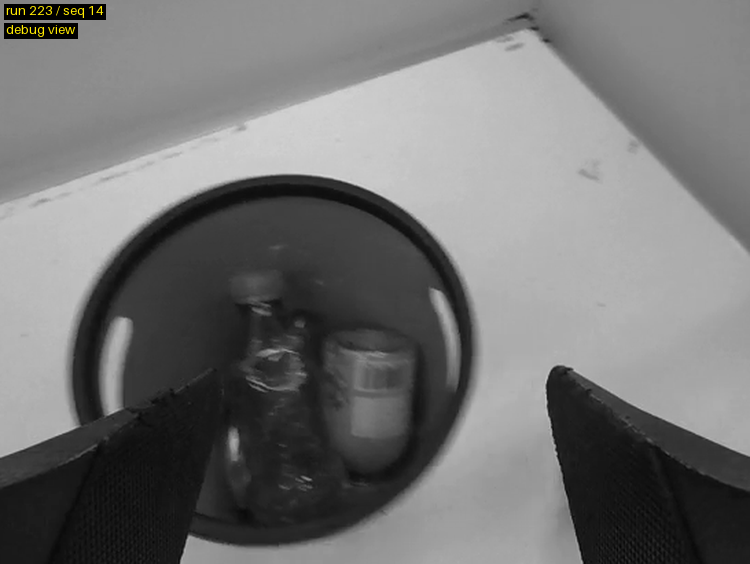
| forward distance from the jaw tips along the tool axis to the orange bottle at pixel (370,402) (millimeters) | 102 |
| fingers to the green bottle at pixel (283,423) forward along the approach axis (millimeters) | 80 |
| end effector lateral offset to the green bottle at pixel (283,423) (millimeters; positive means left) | +63 |
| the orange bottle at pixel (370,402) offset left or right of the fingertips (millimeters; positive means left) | +15 |
